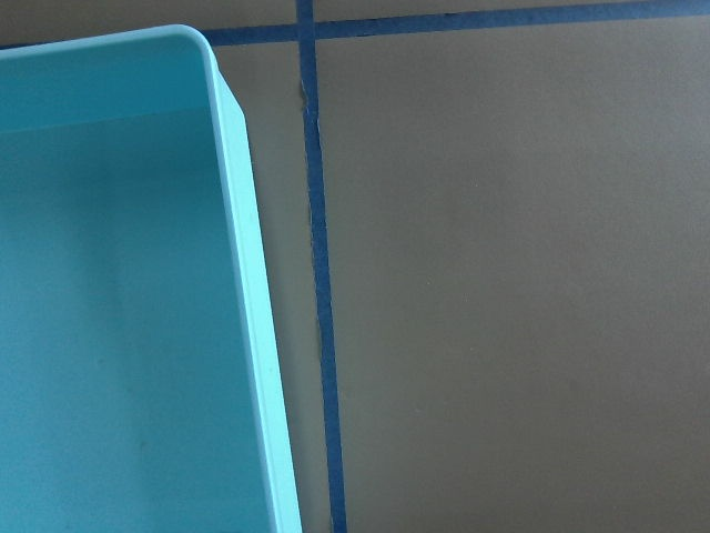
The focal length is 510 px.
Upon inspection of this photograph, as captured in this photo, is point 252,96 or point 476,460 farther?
point 476,460

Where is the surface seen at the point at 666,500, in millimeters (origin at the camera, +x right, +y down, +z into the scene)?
(209, 159, 344)

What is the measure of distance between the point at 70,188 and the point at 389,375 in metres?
0.237

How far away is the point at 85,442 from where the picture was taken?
340 millimetres

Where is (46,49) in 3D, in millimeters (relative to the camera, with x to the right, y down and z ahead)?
(-131, -91, 216)

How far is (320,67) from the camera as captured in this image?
0.318 m

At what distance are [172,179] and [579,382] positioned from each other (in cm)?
29.4

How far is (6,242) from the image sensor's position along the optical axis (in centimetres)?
32.7

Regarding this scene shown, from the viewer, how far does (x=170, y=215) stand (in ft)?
1.067

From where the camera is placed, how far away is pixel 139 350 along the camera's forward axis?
334mm

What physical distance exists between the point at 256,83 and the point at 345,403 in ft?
0.697

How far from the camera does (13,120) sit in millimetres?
302

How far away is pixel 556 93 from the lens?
31.9 centimetres

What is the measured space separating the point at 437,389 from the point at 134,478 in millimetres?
210

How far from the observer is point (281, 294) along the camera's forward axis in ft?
1.089

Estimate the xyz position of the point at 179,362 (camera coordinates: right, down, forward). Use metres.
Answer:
(-0.115, 0.064, 0.334)

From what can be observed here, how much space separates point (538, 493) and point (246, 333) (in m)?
0.239

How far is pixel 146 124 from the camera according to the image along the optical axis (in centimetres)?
32.0

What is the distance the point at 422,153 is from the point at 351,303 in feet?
0.346

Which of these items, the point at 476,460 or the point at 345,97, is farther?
the point at 476,460

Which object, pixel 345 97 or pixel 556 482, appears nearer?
pixel 345 97
